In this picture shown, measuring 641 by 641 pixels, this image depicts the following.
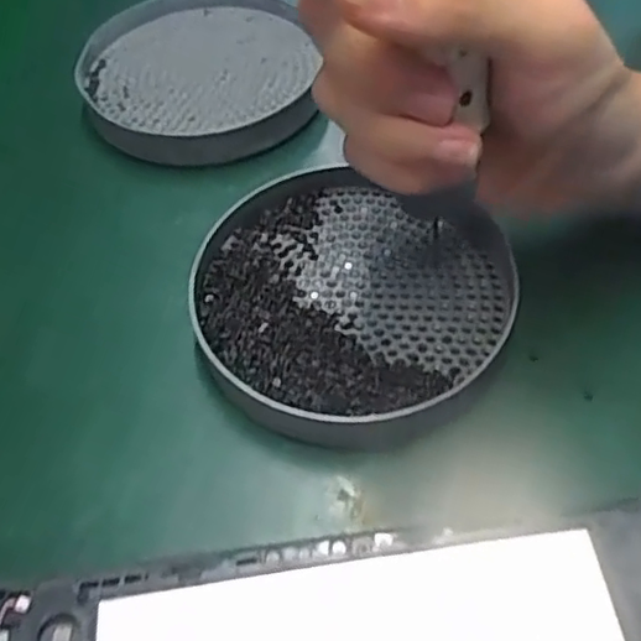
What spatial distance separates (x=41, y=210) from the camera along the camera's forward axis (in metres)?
0.332

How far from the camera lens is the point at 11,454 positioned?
26.6 cm

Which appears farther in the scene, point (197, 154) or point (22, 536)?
point (197, 154)

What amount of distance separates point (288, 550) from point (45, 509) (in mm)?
85

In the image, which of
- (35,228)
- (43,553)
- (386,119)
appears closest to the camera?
(386,119)

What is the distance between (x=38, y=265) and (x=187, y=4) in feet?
0.574

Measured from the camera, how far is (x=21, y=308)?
0.984 ft

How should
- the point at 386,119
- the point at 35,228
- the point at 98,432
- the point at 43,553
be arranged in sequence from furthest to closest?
the point at 35,228, the point at 98,432, the point at 43,553, the point at 386,119

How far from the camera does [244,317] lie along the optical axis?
28.3 centimetres

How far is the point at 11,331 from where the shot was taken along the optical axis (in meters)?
0.295

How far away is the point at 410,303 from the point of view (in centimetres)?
28.5

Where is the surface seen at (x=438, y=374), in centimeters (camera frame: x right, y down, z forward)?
(4.1, 1.8, 26.5)

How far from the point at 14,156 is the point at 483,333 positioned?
0.753ft

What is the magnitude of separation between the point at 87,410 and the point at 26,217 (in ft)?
0.335

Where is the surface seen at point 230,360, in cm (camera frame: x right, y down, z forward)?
(-3.1, 1.4, 27.3)

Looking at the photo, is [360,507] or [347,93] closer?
[347,93]

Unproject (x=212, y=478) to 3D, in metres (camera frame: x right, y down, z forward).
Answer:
(-0.035, 0.051, 0.258)

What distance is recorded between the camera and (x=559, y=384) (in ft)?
0.877

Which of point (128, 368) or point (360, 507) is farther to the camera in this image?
point (128, 368)

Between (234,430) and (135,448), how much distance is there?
3.3cm

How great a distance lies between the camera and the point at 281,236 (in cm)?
30.7

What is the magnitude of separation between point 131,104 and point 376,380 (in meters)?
0.190

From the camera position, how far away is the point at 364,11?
177 millimetres
